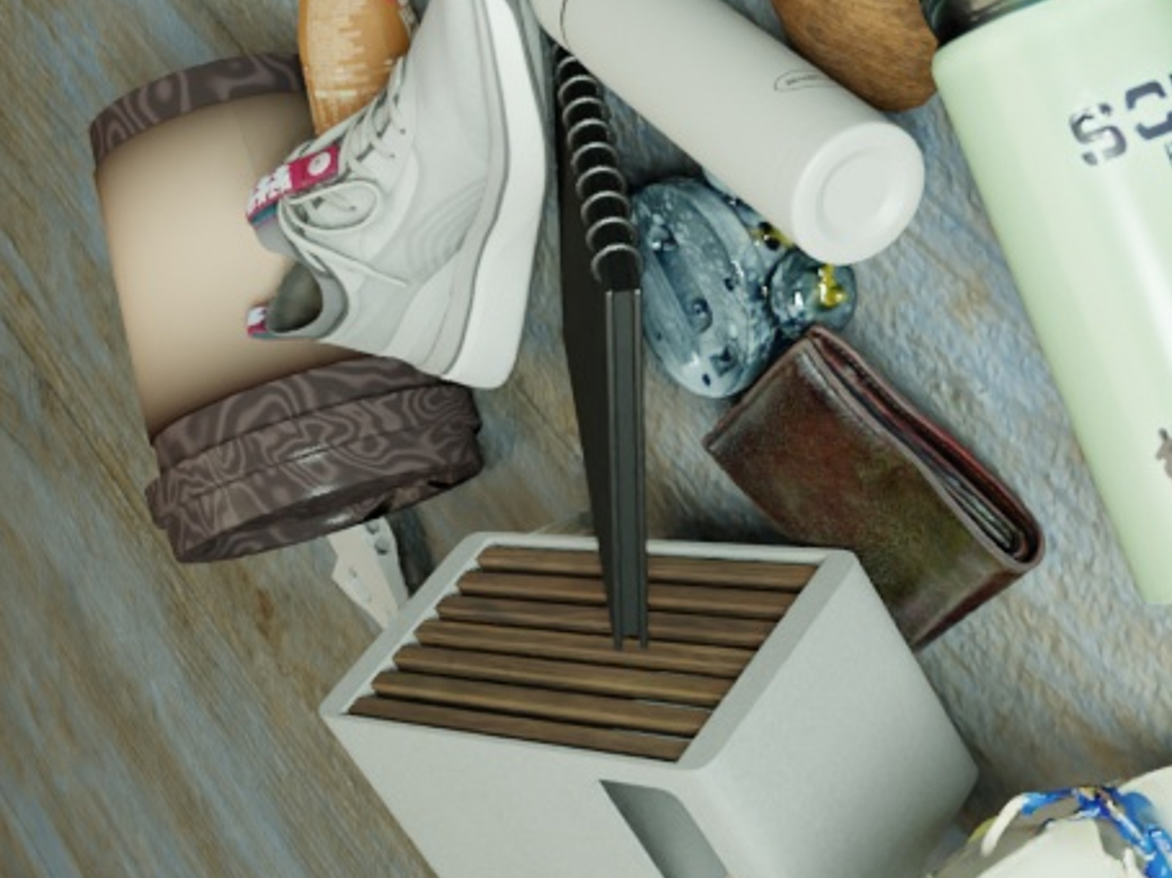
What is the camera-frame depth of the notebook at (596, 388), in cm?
95.7
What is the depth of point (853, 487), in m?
0.879
